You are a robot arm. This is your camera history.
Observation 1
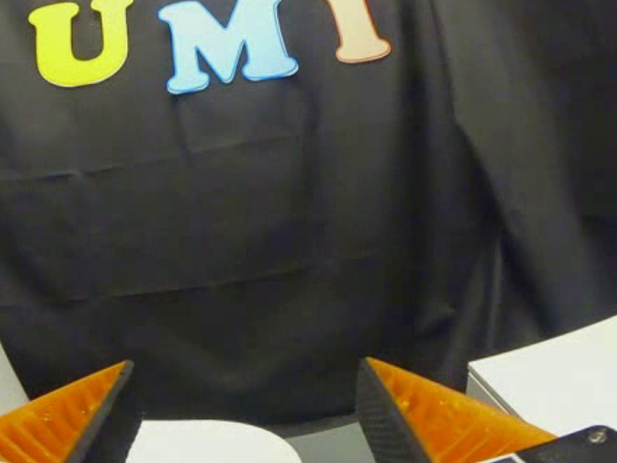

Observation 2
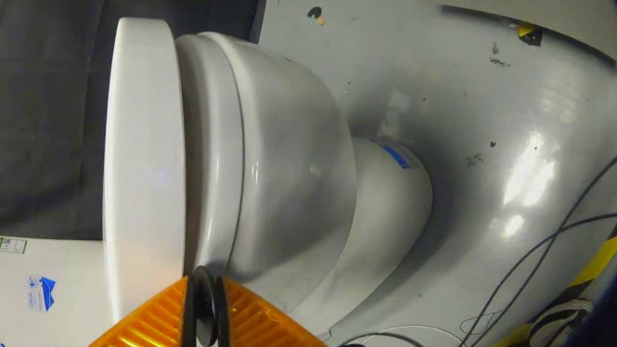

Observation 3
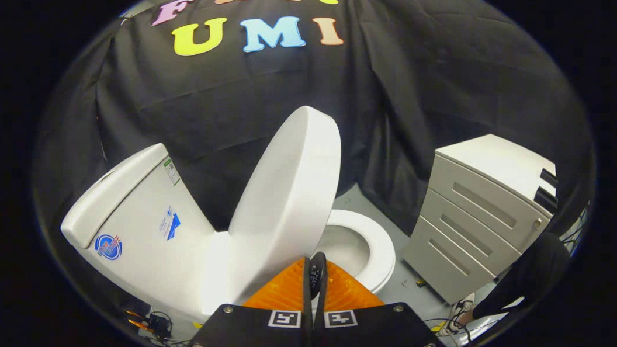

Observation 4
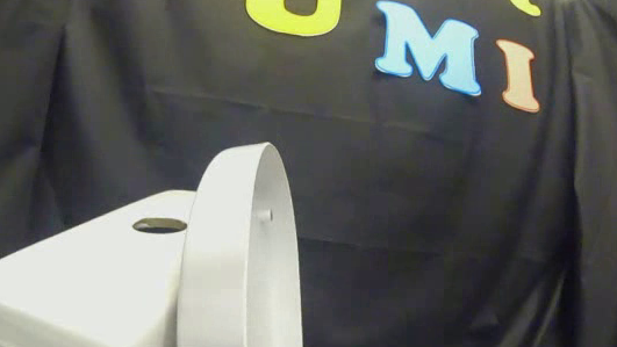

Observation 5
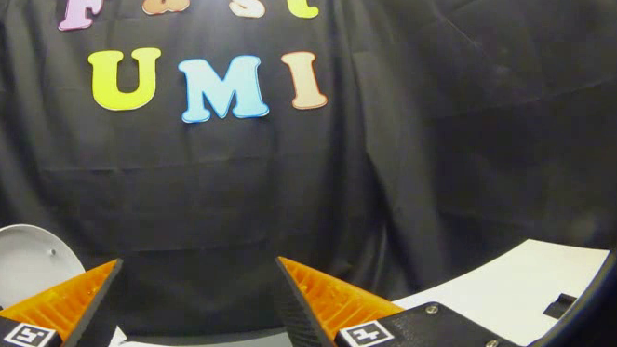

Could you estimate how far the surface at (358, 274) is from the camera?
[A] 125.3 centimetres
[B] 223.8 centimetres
[A] 125.3 centimetres
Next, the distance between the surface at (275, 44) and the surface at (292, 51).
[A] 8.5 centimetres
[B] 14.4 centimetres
[A] 8.5 centimetres
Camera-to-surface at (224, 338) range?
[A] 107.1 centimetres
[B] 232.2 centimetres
[A] 107.1 centimetres
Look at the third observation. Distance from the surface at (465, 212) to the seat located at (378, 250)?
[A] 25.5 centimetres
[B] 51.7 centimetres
[A] 25.5 centimetres
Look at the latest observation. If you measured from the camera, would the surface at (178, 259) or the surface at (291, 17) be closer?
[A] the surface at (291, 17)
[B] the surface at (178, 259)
[B] the surface at (178, 259)
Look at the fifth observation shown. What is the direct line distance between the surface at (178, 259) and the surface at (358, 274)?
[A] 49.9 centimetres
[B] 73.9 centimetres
[B] 73.9 centimetres
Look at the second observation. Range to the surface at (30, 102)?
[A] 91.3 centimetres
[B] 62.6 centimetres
[B] 62.6 centimetres
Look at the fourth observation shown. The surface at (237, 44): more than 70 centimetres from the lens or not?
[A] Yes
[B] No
[A] Yes
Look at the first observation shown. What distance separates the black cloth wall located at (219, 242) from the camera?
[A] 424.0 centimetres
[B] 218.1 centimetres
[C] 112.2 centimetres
[C] 112.2 centimetres
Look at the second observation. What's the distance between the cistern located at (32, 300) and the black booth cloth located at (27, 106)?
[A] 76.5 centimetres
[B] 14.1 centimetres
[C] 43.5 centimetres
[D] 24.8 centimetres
[A] 76.5 centimetres
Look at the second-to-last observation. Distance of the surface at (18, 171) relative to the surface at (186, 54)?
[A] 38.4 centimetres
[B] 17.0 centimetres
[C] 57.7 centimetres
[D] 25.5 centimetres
[C] 57.7 centimetres
